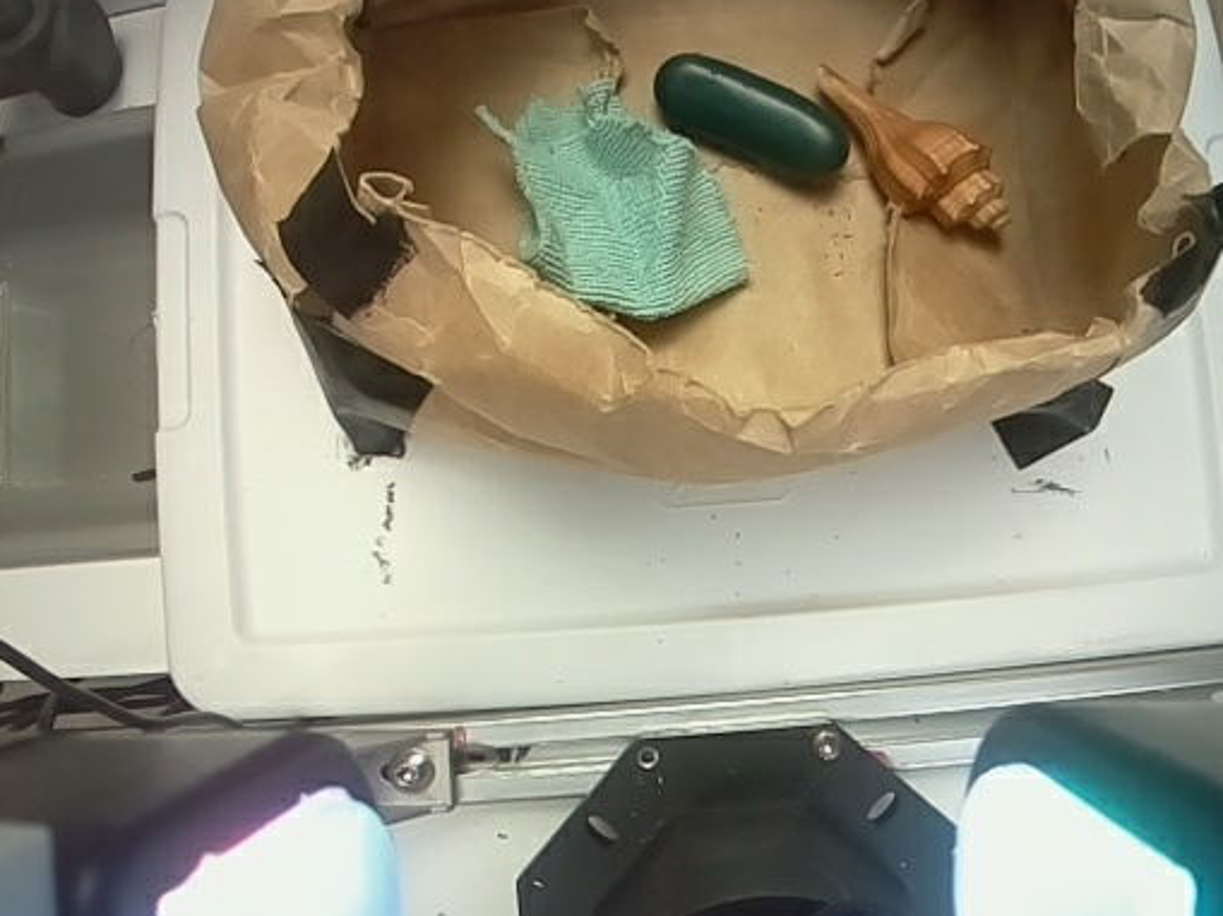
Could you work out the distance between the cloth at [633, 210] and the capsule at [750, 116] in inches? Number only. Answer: 2
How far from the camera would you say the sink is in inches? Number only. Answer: 14
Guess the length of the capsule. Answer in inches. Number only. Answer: 3
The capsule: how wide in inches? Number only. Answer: 1
